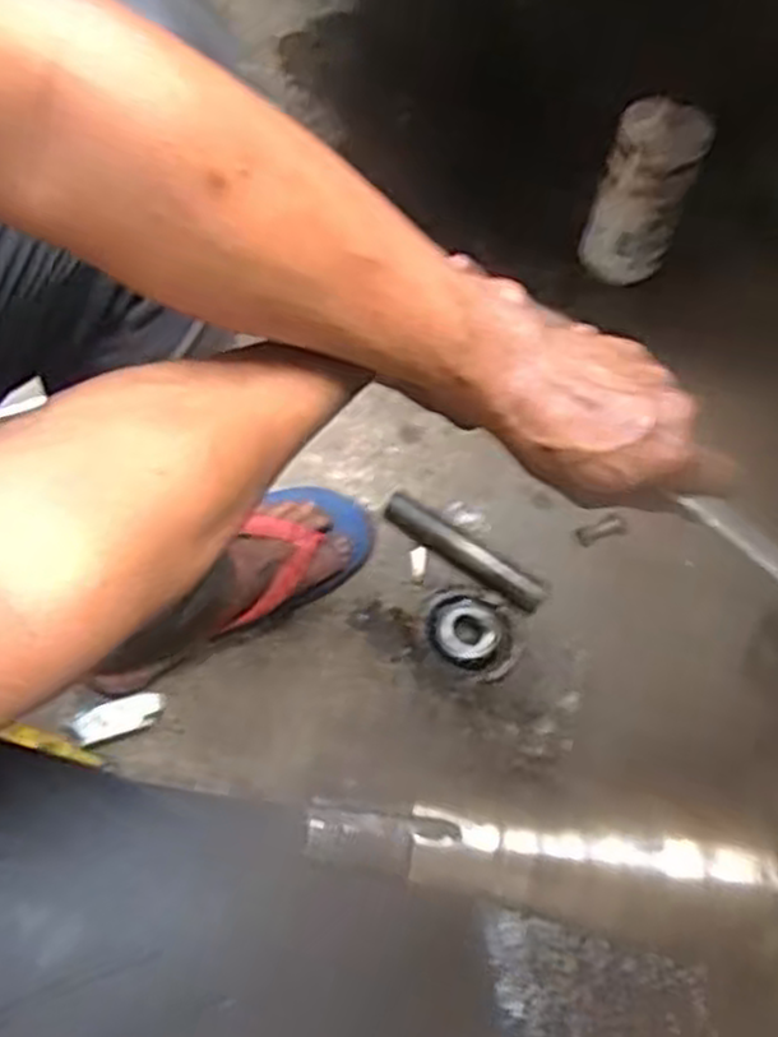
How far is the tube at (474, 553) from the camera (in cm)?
84.4
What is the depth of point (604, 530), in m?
0.868
